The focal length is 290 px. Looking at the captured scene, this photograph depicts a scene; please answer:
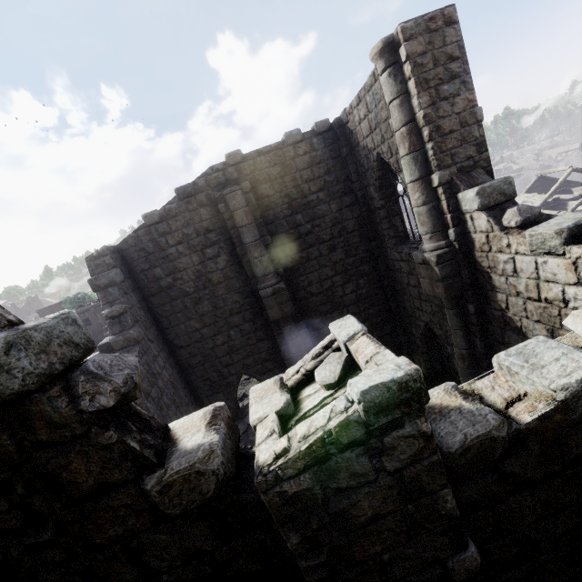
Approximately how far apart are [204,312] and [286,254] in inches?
157

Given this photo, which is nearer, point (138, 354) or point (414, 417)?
point (414, 417)

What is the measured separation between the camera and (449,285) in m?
7.26

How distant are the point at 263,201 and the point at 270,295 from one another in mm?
3544

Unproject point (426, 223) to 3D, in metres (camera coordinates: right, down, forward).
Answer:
(3.35, -1.68, 7.21)

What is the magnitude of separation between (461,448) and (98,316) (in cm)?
3790

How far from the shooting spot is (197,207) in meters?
10.7

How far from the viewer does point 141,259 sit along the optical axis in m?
10.7

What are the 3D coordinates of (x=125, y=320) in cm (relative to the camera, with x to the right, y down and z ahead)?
(-536, 95, 939)

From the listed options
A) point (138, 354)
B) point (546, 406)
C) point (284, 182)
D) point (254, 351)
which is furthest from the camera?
point (254, 351)

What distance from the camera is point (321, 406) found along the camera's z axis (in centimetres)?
254

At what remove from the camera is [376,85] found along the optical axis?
779cm

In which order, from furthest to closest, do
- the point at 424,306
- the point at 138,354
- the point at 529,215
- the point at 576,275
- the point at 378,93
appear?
the point at 424,306 > the point at 138,354 > the point at 378,93 > the point at 529,215 > the point at 576,275

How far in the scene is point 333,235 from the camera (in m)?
11.6

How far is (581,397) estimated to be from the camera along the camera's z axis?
266 cm

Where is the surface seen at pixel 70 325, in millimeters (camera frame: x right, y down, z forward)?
(-1877, 290, 2477)

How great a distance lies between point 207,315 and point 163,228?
11.9 ft

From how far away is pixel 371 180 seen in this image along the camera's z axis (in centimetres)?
1015

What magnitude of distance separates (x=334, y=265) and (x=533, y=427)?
941cm

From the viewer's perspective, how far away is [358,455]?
6.72ft

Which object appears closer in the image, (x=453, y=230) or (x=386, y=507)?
(x=386, y=507)

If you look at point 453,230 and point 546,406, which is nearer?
point 546,406

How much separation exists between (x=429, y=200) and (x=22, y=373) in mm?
7660
